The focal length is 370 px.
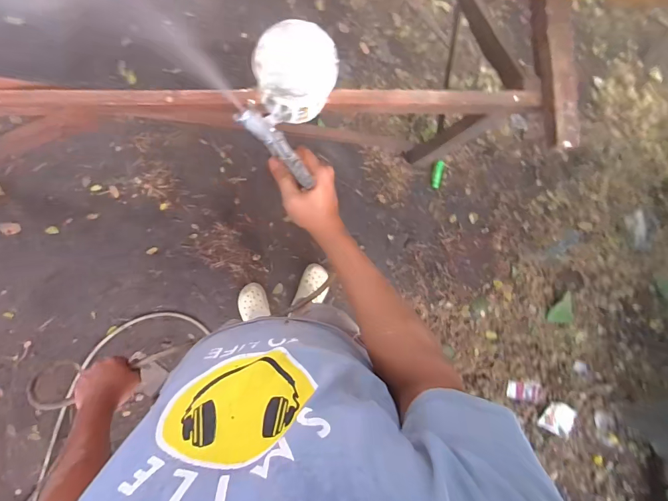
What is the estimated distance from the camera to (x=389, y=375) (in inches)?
17.37

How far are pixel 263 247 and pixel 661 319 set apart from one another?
5.406ft

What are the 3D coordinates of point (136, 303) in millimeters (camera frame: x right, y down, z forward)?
(-711, 192, 1341)

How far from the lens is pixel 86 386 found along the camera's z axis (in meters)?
0.603

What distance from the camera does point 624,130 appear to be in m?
1.505

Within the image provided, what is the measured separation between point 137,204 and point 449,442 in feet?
4.468

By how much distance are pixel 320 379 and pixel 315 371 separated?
1.5 centimetres

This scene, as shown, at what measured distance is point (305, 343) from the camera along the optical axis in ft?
1.332

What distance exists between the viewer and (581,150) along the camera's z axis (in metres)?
1.480

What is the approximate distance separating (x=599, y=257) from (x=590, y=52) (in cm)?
81.1

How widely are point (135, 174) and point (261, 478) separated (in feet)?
4.427

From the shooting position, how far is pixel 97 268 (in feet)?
4.346

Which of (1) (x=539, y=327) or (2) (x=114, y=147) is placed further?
(1) (x=539, y=327)

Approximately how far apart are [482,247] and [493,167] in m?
0.319

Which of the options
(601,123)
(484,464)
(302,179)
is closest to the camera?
(484,464)

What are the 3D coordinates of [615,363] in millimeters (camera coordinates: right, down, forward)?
(1136, 454, 1502)

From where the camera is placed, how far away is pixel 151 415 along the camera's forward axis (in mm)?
321

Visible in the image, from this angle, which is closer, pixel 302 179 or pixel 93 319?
pixel 302 179

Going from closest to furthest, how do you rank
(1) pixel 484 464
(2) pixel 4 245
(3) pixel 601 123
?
(1) pixel 484 464, (2) pixel 4 245, (3) pixel 601 123

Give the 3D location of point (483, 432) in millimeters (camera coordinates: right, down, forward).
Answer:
(123, 151, 308)

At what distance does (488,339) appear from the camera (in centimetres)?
145.3

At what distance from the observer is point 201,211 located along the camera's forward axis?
1.367 meters
